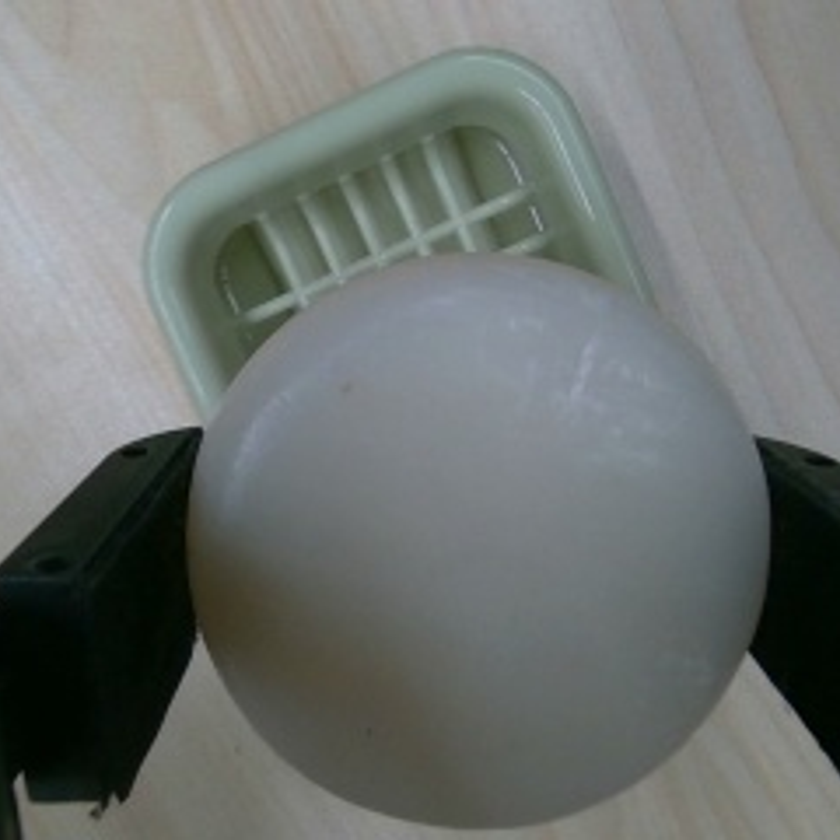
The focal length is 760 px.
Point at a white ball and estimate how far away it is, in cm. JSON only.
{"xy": [477, 530], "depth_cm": 7.7}
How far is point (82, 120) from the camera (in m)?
0.17
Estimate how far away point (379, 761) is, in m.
0.08
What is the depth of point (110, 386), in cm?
17.5
